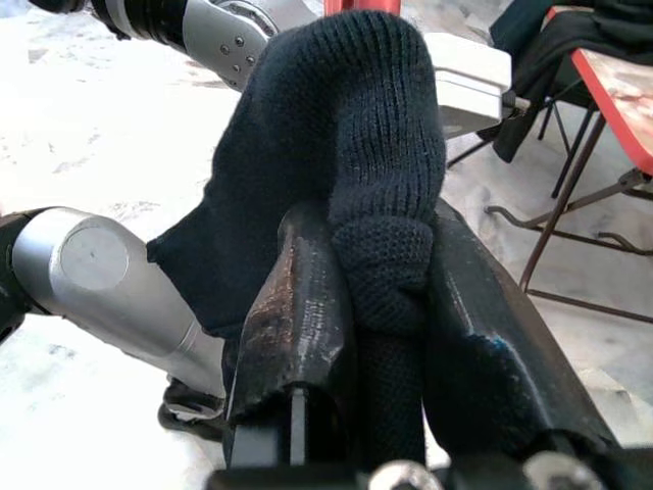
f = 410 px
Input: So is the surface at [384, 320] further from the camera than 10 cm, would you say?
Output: no
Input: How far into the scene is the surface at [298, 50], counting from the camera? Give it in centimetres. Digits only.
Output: 7.5
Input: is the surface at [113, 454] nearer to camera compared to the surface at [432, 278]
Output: no
